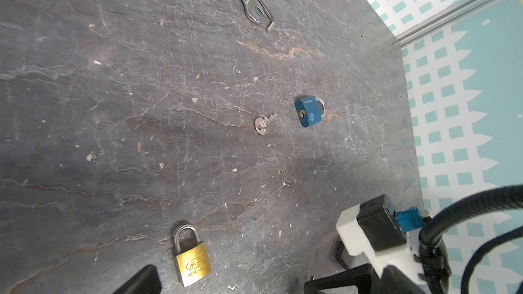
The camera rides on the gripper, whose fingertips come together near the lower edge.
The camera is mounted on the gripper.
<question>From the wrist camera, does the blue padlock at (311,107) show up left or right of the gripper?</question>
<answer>right</answer>
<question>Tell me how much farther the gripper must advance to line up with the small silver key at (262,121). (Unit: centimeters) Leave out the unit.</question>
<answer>19.4</answer>
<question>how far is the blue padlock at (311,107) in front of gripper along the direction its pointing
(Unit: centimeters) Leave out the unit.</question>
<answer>24.6</answer>
